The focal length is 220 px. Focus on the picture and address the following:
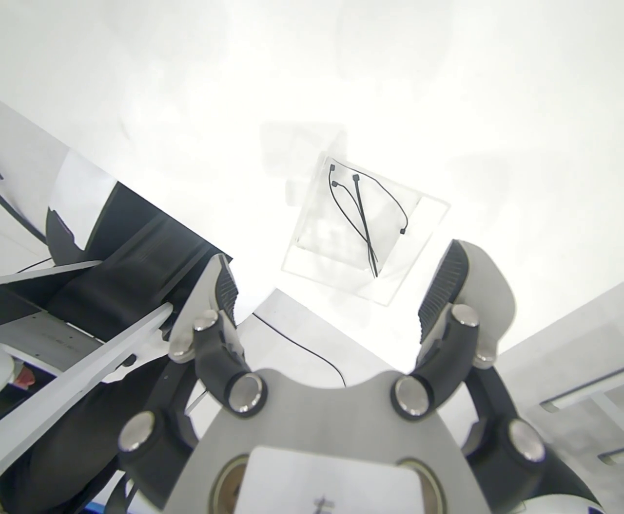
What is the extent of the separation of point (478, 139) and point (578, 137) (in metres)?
0.072

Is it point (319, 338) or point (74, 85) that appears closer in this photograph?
point (74, 85)

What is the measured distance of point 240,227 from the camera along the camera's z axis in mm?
201

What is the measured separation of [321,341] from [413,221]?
43.17 inches

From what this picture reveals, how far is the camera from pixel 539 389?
1179 millimetres

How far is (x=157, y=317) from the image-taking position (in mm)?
535

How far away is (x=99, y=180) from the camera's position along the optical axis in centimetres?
50.1

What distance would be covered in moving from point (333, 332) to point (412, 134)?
1096 mm

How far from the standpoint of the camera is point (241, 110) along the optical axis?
165 millimetres

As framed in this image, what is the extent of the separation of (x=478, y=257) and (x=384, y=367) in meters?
1.311

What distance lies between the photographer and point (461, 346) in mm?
69

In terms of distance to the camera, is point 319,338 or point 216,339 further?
point 319,338

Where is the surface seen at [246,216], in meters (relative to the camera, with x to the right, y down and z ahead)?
(-0.077, -0.022, 0.197)

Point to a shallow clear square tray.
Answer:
[424, 234]

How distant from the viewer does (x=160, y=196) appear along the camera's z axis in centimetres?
19.2

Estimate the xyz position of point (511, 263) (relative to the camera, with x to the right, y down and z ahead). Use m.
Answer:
(0.169, 0.022, 0.203)

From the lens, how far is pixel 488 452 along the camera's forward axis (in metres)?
0.058

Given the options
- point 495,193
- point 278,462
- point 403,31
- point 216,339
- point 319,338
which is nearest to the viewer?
point 278,462
